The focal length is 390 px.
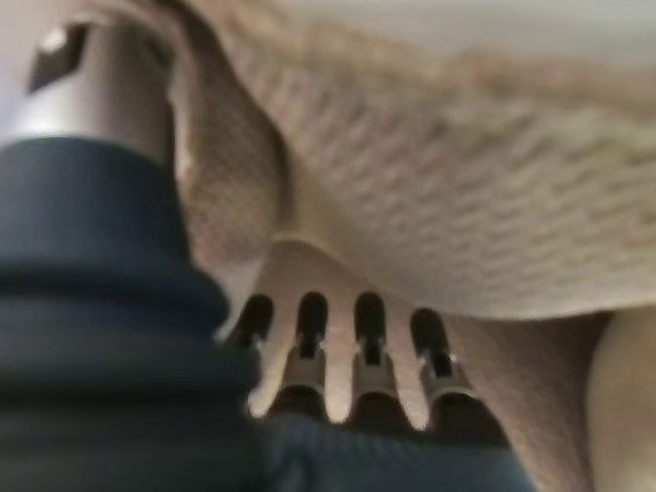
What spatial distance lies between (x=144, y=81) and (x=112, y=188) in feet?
0.09

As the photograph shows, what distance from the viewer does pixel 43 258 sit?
0.05m

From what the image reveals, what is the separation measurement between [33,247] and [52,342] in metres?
0.01

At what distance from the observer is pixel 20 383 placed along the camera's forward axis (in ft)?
0.15

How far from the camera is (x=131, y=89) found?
72 mm

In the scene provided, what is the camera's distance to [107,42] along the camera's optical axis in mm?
72

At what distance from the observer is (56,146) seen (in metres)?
0.06

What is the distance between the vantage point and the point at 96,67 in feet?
0.23

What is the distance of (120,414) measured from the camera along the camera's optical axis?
0.168ft

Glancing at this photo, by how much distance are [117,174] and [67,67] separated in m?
0.02

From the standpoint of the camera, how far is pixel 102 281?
5.2cm

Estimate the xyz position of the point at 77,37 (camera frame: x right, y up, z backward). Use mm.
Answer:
(-45, 37, -71)

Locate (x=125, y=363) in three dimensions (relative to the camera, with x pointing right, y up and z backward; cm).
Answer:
(-2.5, -1.5, -5.2)

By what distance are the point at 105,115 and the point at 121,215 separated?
0.02 m
